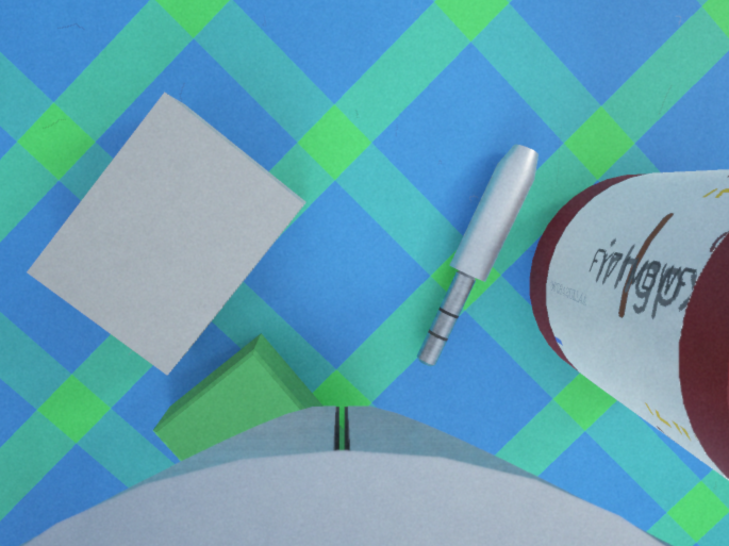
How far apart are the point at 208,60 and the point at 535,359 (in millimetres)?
134

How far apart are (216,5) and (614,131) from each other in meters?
0.12

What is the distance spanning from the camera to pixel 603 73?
0.602 ft

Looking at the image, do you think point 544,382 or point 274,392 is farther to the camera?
point 544,382

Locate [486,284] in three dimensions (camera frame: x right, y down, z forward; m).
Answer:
(0.038, 0.004, 0.190)

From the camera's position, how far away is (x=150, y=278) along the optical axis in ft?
0.53

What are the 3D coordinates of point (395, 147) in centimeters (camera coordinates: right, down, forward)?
(0.9, -3.7, 18.3)

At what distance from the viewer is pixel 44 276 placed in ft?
0.52

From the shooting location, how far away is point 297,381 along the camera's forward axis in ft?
0.60

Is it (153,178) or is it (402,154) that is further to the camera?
(402,154)

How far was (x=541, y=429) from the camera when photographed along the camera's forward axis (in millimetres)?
198

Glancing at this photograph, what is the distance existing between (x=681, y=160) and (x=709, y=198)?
75 millimetres

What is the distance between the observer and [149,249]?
0.16 metres

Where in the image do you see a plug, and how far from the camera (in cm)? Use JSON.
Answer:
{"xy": [482, 242], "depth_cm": 17.6}

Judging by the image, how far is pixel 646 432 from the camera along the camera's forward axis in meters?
0.20

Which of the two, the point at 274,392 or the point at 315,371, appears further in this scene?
the point at 315,371

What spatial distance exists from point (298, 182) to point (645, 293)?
101mm

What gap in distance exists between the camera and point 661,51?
0.603ft

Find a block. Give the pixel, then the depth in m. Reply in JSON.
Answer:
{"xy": [166, 234], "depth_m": 0.159}
